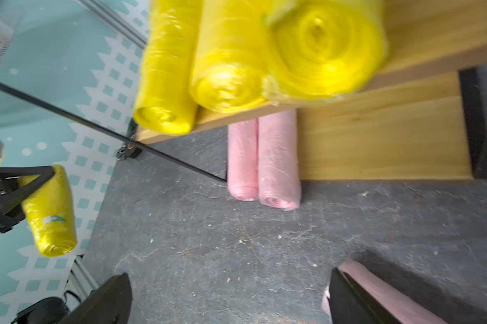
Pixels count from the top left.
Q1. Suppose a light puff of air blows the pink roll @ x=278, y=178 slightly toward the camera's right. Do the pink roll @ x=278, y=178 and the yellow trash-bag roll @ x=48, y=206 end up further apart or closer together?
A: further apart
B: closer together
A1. A

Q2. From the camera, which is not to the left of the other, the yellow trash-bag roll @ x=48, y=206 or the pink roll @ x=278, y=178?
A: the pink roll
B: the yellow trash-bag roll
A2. A

